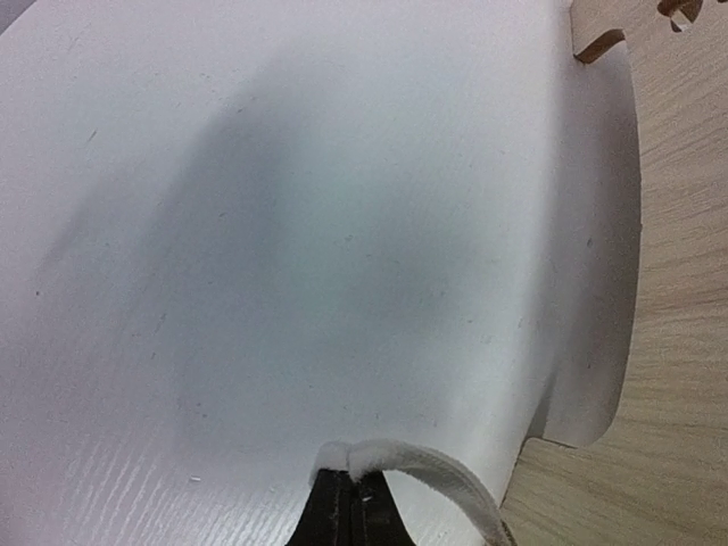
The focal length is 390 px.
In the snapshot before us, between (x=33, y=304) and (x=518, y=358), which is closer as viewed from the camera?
(x=33, y=304)

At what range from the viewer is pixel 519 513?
0.137 m

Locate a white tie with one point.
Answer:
(448, 468)

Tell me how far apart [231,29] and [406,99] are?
0.297ft

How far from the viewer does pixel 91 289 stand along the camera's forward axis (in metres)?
0.123

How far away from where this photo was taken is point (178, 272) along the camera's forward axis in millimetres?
133

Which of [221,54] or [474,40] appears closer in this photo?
[221,54]

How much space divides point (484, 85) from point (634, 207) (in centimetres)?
12.3

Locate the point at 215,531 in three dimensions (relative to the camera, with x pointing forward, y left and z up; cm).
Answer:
(11.8, 5.3, -10.1)

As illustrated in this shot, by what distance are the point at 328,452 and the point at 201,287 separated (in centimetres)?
7.7

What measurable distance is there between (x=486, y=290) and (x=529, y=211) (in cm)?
4.8

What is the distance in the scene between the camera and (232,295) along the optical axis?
0.446 feet

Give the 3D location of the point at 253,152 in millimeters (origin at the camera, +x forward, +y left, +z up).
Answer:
(147, 40, 45)

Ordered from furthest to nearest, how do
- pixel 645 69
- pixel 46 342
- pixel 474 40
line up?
pixel 474 40 > pixel 645 69 > pixel 46 342

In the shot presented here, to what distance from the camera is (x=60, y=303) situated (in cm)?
11.9

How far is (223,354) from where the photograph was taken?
13.2cm

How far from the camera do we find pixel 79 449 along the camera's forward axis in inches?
4.37

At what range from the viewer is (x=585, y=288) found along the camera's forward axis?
17.6 cm
